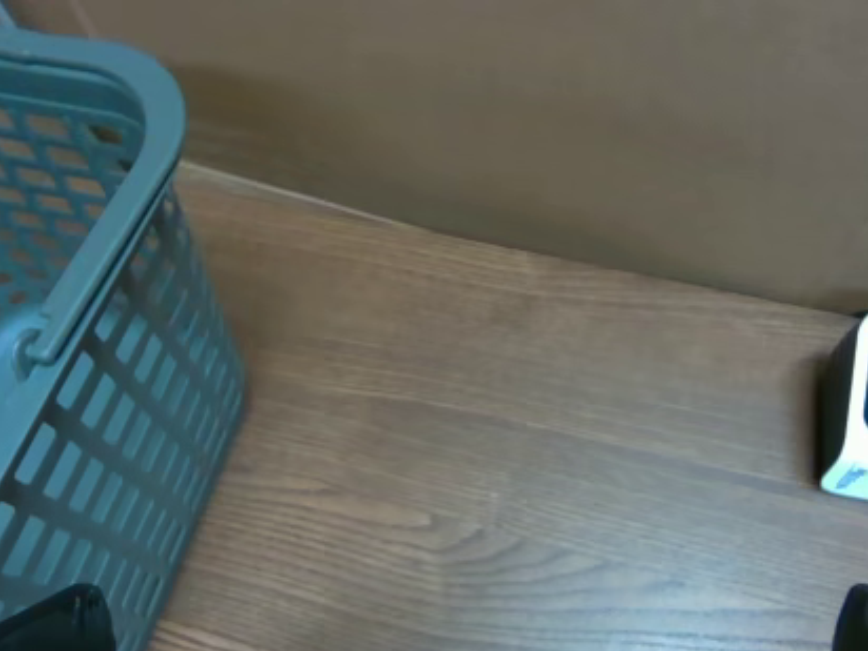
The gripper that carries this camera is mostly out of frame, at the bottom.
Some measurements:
[INFO] the teal basket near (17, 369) depth value (m): 0.281
[INFO] side offset from the gripper to the teal basket (m; count right as positive): -0.184
